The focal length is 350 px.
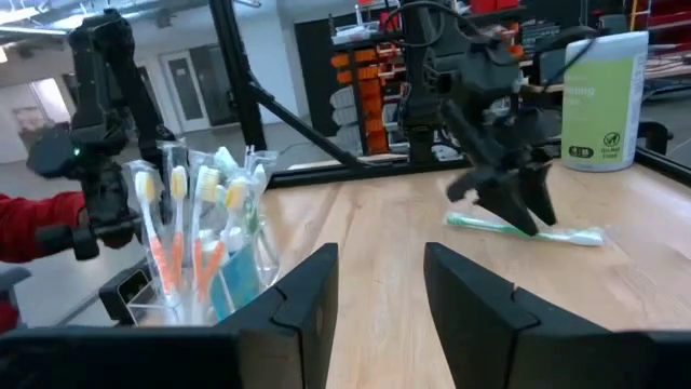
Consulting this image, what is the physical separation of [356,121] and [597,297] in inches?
96.68

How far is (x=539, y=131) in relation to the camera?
391 millimetres

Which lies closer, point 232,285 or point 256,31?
point 232,285

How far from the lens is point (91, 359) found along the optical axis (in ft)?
0.116

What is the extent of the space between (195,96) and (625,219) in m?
5.087

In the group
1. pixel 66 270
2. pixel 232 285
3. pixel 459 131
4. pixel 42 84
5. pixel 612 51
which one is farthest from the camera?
pixel 42 84

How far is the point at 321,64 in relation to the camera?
11.455 feet

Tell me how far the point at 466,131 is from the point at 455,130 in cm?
1.7

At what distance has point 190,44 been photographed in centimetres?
455.8

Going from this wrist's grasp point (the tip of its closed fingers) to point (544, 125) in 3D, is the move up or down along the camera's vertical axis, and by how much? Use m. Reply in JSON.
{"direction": "up", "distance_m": 0.098}

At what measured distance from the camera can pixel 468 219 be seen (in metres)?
0.505

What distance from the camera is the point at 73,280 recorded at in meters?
2.297

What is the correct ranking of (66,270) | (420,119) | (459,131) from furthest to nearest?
(66,270) → (420,119) → (459,131)

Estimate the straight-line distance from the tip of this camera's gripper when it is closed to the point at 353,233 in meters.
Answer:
0.425

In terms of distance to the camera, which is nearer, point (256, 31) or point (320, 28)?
point (320, 28)

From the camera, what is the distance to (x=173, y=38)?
14.828 feet

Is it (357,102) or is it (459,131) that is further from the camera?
(357,102)

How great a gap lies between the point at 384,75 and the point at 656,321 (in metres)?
2.233

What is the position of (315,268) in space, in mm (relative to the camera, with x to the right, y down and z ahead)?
(-7, 17, 84)

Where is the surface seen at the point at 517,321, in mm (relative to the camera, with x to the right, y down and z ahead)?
(30, 22, 60)

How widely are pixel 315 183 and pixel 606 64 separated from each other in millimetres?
558

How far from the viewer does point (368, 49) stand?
7.794 ft

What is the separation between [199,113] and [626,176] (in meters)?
5.029

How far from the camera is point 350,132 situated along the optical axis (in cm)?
276.3

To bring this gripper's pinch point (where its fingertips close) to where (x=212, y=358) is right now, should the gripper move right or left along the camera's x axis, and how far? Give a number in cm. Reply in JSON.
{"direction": "left", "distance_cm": 2.4}

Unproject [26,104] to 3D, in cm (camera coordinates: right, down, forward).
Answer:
(-401.6, -114.6, 433.0)

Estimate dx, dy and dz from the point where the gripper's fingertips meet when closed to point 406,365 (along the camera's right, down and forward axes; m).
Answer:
(0.040, 0.125, 0.185)
